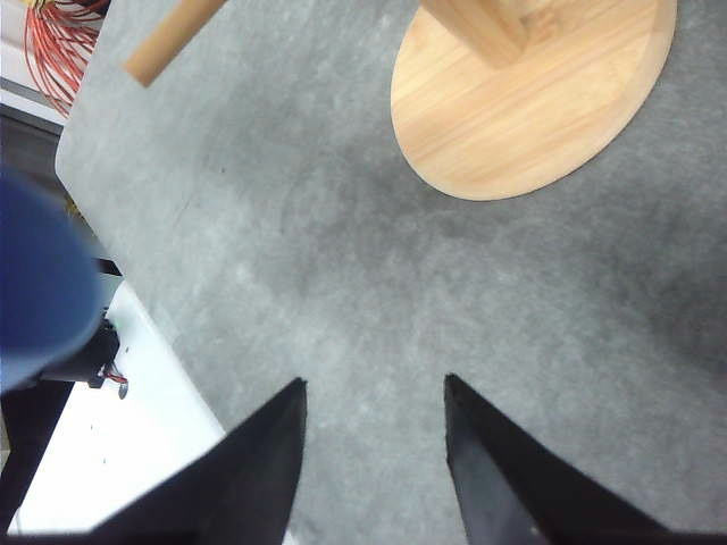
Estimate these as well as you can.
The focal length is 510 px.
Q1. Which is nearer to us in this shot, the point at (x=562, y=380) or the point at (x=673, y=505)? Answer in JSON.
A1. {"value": "point at (x=673, y=505)"}

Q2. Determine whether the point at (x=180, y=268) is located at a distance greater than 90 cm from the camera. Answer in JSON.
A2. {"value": false}

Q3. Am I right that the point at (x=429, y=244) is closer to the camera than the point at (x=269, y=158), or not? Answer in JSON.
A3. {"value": true}

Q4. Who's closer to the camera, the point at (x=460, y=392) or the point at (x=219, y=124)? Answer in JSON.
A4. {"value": "point at (x=460, y=392)"}

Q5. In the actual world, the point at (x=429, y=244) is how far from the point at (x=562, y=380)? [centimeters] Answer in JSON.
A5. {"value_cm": 10.1}

